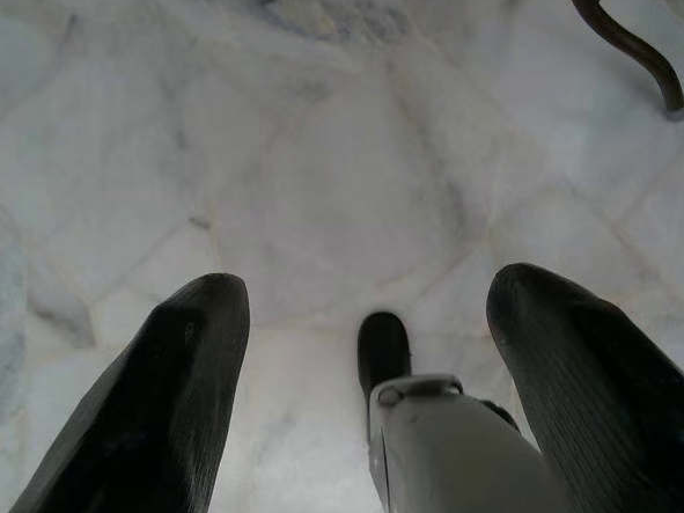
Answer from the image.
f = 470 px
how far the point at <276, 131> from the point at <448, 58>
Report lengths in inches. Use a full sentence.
From the point at <276, 131> to the point at <448, 58> it is 11 inches.
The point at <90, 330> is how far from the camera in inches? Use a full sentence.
The z-distance from the camera to the point at <90, 330> is 26 inches.
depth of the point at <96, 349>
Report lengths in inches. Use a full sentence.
The camera is separated from the point at <96, 349> by 26 inches.
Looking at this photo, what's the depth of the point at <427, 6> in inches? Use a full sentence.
In camera coordinates, the point at <427, 6> has a depth of 28 inches.
